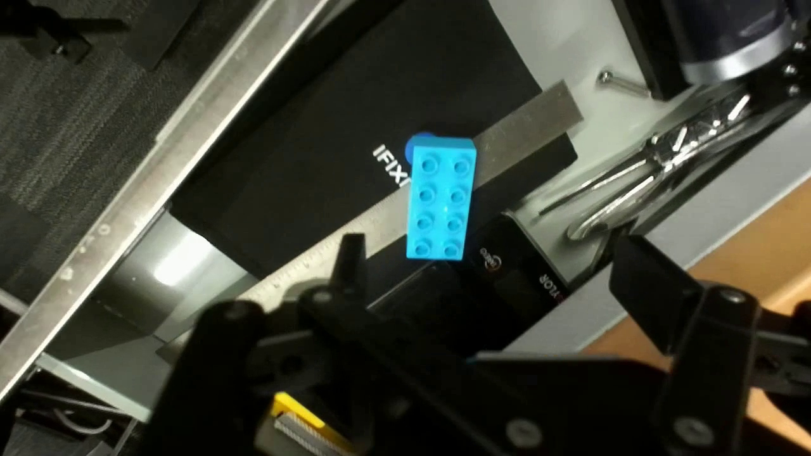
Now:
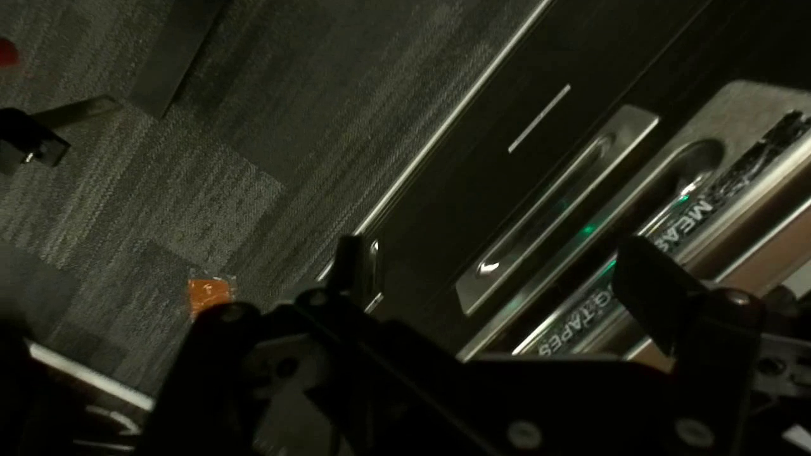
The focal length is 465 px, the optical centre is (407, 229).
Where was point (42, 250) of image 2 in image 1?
[15, 190]
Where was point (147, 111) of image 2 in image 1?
[138, 62]
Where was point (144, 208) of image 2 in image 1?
[124, 159]
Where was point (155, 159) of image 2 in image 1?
[140, 112]
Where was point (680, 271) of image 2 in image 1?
on the gripper
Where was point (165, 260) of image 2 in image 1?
hidden
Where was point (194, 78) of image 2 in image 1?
[188, 37]
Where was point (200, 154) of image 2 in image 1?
hidden
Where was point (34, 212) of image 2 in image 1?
[11, 151]
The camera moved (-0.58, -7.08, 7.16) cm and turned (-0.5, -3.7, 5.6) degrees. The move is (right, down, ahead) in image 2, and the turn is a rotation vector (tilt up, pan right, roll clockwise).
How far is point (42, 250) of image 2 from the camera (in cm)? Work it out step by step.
Same point in image 1: (15, 190)
Lens distortion: small
With the camera's turn undone = (15, 190) rotated by (0.5, 3.7, -5.6) degrees = (62, 223)
Disparity in y = 223 − 250 = -27 px
Pixels from centre = 223 − 229 = -6 px
Depth = (focal length × move down − pixels from centre × move ahead) / disparity = (465 × (-7.08) − (-6) × 7.16) / (-27) = (-3292.2 − (-42.96)) / (-27) = -3249.24 / (-27) = 120.3 cm
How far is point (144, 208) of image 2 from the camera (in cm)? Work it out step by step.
Same point in image 1: (124, 159)
Lens distortion: small
With the camera's turn undone = (124, 159) rotated by (0.5, 3.7, -5.6) degrees = (158, 183)
Disparity in y = 183 − 208 = -25 px
Pixels from centre = 183 − 229 = -46 px
Depth = (focal length × move down − pixels from centre × move ahead) / disparity = (465 × (-7.08) − (-46) × 7.16) / (-25) = (-3292.2 − (-329.36)) / (-25) = -2962.84 / (-25) = 118.5 cm
